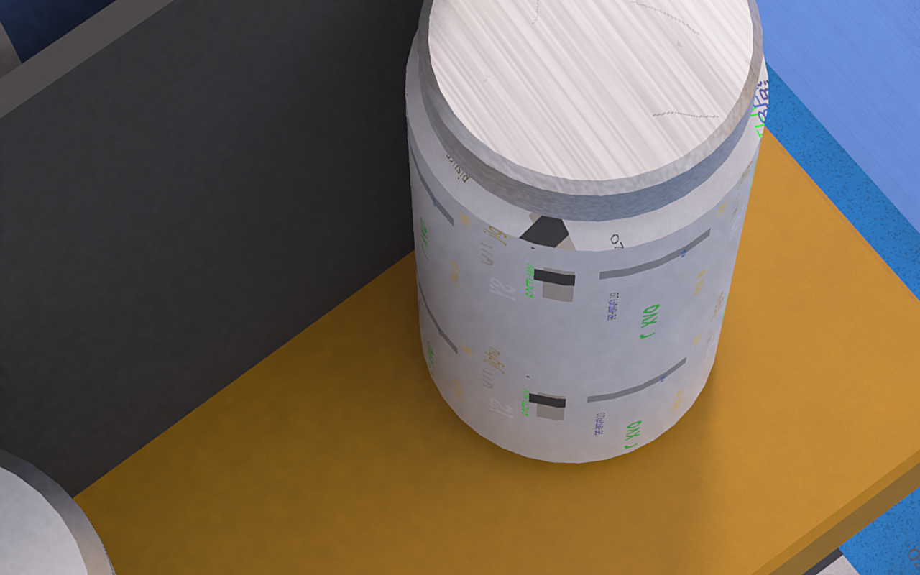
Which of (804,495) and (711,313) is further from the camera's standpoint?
(804,495)

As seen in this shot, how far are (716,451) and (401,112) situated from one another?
0.11 meters

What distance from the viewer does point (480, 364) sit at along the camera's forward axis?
554 millimetres

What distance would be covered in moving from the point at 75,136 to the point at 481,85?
72 millimetres

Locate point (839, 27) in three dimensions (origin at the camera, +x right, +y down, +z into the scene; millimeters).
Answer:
(197, -135, 1385)

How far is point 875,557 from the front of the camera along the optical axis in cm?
138.2

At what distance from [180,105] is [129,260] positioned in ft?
0.16

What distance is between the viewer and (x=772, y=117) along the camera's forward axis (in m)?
1.48

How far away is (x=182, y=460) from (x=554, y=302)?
0.13 m

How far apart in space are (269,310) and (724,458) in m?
0.11

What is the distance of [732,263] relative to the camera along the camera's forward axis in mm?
540

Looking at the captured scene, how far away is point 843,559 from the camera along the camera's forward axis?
1381 mm

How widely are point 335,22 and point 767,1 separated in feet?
3.18

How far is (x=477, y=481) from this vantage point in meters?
0.60

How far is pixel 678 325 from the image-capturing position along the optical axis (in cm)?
53.4

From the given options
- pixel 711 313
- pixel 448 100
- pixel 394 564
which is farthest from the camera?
pixel 394 564

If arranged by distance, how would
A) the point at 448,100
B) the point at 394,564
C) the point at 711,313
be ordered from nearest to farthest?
the point at 448,100 < the point at 711,313 < the point at 394,564

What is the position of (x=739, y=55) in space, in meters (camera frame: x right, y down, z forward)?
(0.050, -0.041, 0.477)

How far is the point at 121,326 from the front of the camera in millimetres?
541

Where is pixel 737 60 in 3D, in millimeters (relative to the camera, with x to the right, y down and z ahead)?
(49, -41, 476)

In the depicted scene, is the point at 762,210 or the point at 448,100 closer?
the point at 448,100

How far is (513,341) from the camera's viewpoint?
1.746 ft
